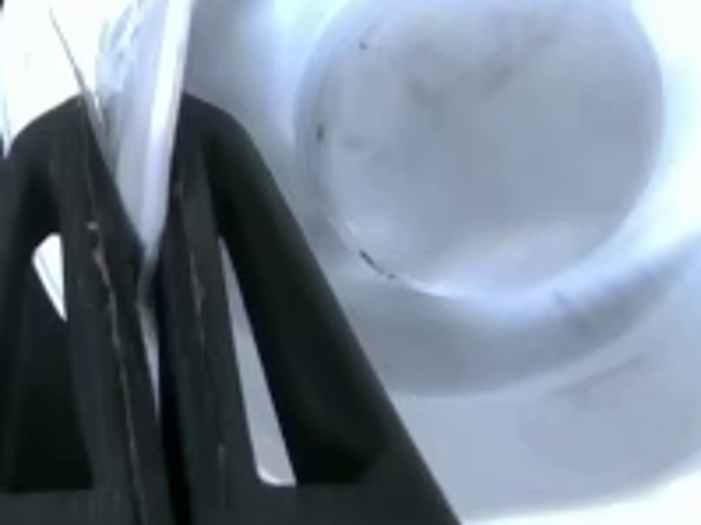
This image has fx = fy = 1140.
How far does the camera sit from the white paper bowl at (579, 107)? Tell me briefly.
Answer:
Around 5.5 inches.
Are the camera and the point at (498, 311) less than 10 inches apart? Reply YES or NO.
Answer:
YES
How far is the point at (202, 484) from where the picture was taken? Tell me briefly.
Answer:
3.0 inches.
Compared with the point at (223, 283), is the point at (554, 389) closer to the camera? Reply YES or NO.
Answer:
NO
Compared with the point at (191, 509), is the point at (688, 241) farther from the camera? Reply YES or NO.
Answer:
YES
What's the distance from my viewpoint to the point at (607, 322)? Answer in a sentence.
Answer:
I'd estimate 5.7 inches.
